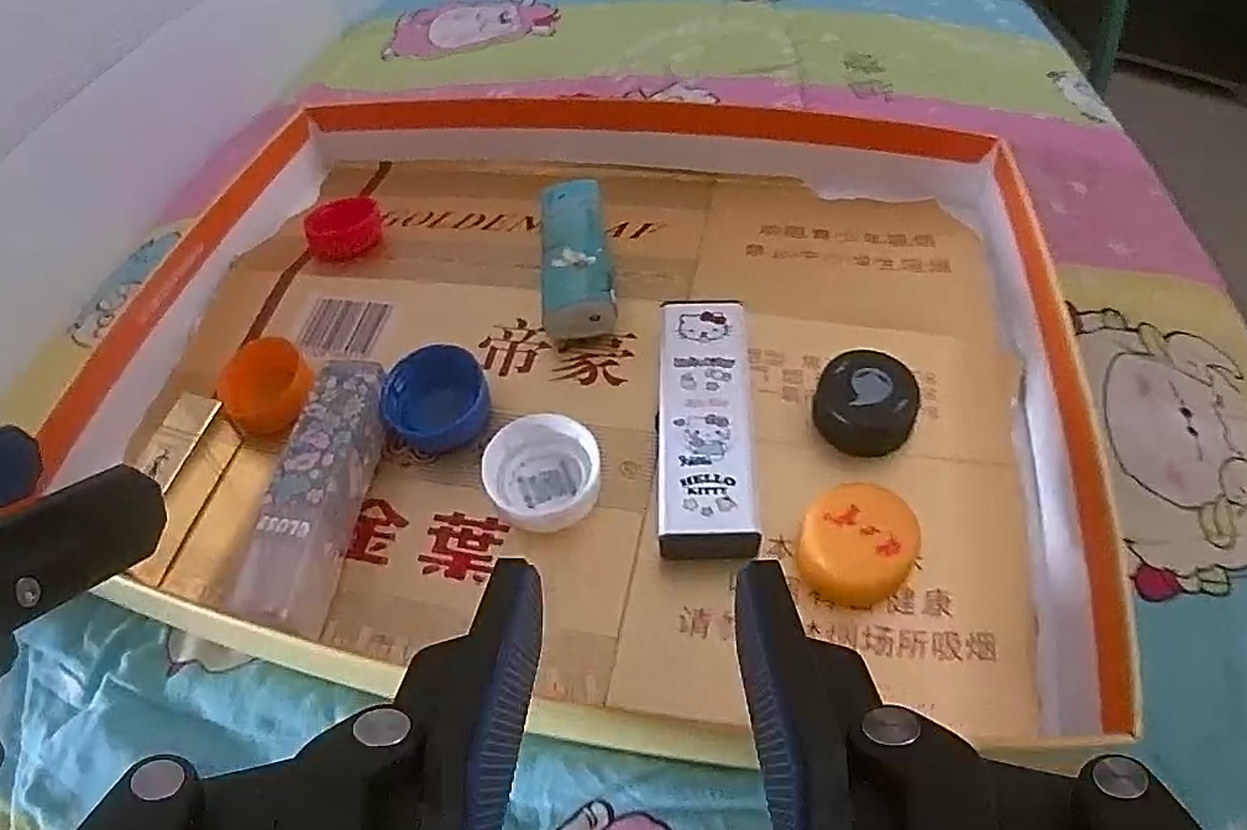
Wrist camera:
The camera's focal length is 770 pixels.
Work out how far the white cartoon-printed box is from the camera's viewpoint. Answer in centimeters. 20cm
